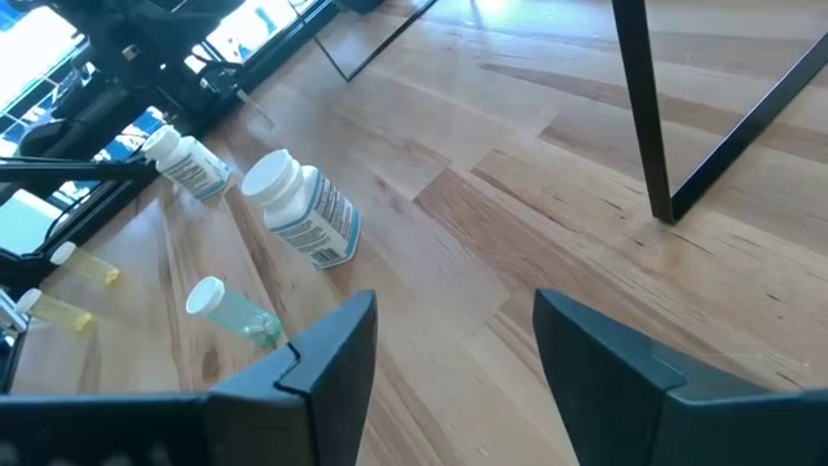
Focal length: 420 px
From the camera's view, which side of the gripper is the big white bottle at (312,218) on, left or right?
left

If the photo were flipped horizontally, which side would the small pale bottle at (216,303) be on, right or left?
right

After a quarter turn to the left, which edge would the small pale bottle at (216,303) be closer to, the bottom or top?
bottom

